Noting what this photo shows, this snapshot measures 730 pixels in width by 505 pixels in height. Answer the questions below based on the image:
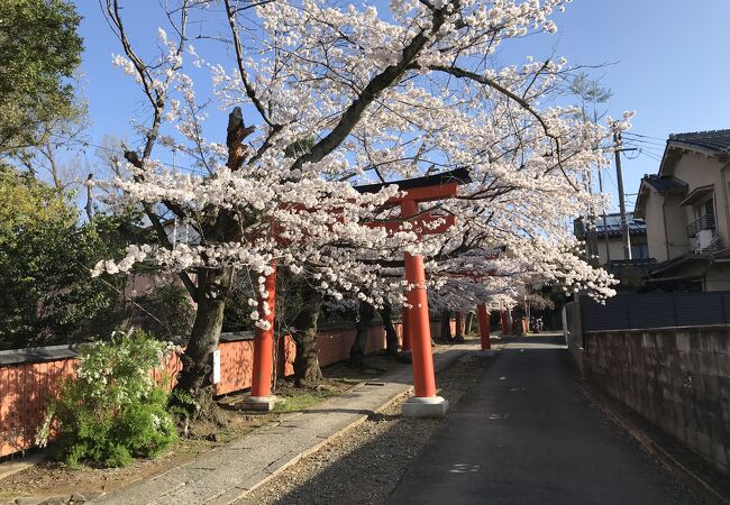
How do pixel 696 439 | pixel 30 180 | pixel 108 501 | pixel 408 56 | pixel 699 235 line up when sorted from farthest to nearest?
pixel 699 235
pixel 30 180
pixel 408 56
pixel 696 439
pixel 108 501

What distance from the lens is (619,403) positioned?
1142 centimetres

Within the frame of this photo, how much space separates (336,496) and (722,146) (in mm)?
18964

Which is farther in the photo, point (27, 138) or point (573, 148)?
point (27, 138)

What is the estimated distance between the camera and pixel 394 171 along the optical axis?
567 inches

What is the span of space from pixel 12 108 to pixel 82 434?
10.5 m

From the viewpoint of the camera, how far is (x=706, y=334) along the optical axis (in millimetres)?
6367

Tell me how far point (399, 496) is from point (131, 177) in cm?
632

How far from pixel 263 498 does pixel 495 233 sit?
912cm

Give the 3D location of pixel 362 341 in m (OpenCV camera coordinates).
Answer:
(-0.10, 3.09, 19.52)

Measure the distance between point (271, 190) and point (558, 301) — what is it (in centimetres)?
4950

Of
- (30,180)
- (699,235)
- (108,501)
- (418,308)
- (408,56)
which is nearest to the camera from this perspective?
(108,501)

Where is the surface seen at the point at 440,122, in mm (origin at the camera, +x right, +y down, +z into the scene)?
(1596, -2731, 11883)

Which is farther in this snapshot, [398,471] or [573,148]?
[573,148]

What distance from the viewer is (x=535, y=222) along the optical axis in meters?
13.5

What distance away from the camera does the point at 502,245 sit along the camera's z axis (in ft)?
49.6

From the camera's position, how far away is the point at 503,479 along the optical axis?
6.49 m

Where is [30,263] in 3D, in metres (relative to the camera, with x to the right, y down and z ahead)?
(-6.05, 0.19, 10.22)

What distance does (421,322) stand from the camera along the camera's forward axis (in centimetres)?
1102

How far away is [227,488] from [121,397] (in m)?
1.94

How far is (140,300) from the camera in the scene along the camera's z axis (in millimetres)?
12977

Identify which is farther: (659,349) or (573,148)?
(573,148)

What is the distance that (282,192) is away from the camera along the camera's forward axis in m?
8.32
